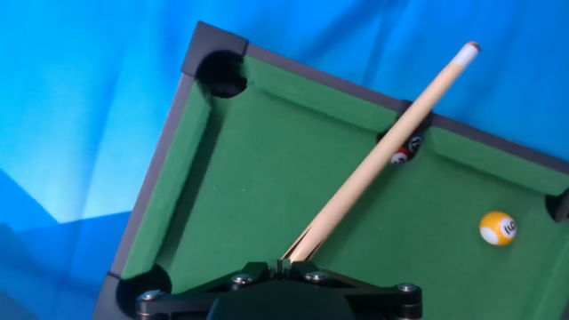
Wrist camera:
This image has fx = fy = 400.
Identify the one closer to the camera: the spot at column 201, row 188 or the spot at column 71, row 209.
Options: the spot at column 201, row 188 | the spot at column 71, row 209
the spot at column 201, row 188
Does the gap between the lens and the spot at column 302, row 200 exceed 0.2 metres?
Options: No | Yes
Yes
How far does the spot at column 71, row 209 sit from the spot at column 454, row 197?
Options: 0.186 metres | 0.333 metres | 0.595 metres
0.333 metres
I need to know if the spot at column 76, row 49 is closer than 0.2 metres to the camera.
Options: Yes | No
No
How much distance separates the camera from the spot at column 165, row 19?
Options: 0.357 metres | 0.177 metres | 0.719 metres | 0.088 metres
0.357 metres
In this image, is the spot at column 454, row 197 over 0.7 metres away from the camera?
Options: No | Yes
No
